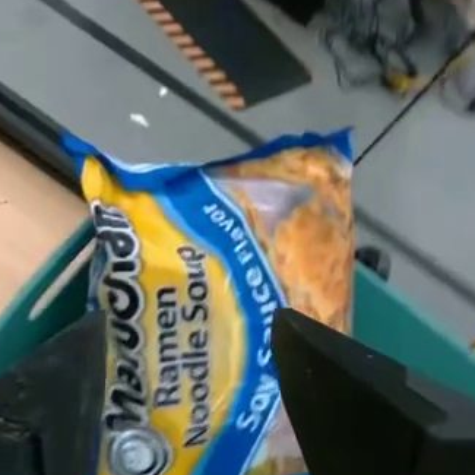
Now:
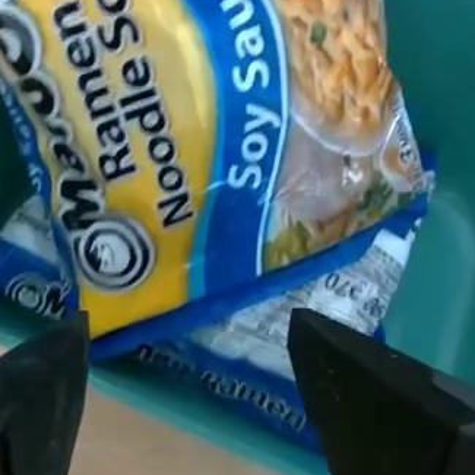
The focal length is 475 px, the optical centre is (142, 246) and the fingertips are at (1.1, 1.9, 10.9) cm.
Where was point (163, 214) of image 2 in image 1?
[187, 438]
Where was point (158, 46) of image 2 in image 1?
[217, 326]
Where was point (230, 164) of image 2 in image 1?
[241, 410]
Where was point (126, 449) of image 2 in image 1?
out of view
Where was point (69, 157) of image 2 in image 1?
[131, 378]
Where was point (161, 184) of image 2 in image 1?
[192, 416]
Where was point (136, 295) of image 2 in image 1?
out of view
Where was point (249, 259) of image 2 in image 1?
out of view
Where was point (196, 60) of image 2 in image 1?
[238, 341]
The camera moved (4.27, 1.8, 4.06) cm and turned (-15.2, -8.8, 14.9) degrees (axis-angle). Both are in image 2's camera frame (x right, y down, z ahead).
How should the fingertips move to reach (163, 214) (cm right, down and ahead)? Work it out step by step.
Same point in image 1: (187, 438)
Lens distortion: small
With the camera's turn undone = (187, 438) rotated by (15.2, 8.8, -14.9) degrees = (288, 281)
Shift in x = 288 - 163 = 125 px
Pixels from centre = 288 - 142 = 146 px
Depth = (focal length × move right - pixels from centre × move ahead) / shift = (475 × 4.27 - 146 × 4.06) / 125 = (2028.25 - 592.76) / 125 = 1435.49 / 125 = 11.5 cm
Right of the camera = (x - centre x) × depth / focal length = (163 - 142) × 11.5 / 475 = 0.5 cm
Down from the camera = (y - centre y) × depth / focal length = (214 - 246) × 11.5 / 475 = -0.8 cm
Offset = (right, down, depth) - fingertips = (0.5, -0.8, 11.5) - (1.1, 1.9, 10.9) = (-0.6, -2.7, 0.6) cm
Between the fingers? no
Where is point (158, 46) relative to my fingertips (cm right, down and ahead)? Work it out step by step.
Same point in image 1: (217, 326)
Lens distortion: small
With the camera's turn undone = (217, 326) rotated by (15.2, 8.8, -14.9) degrees = (296, 168)
Shift in x = 296 - 158 = 138 px
Pixels from centre = 296 - 142 = 154 px
Depth = (focal length × move right - pixels from centre × move ahead) / shift = (475 × 4.27 - 154 × 4.06) / 138 = (2028.25 - 625.24) / 138 = 1403.01 / 138 = 10.2 cm
Right of the camera = (x - centre x) × depth / focal length = (158 - 142) × 10.2 / 475 = 0.3 cm
Down from the camera = (y - centre y) × depth / focal length = (46 - 246) × 10.2 / 475 = -4.3 cm
Offset = (right, down, depth) - fingertips = (0.3, -4.3, 10.2) - (1.1, 1.9, 10.9) = (-0.8, -6.2, -0.7) cm
Between the fingers? no
